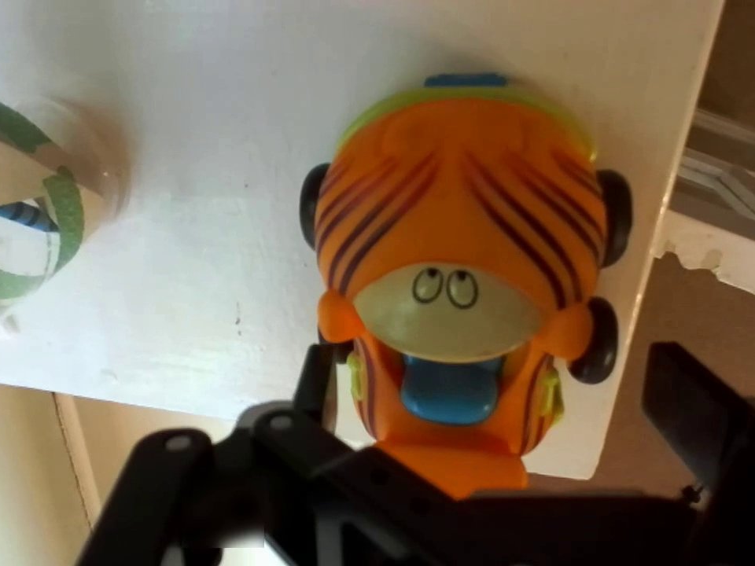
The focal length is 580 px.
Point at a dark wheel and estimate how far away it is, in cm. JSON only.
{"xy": [614, 185], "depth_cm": 16.1}
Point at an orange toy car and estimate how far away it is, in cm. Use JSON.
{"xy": [464, 218], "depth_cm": 13.6}
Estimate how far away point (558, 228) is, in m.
0.136
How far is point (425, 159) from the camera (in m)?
0.140
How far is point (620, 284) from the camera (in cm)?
19.5
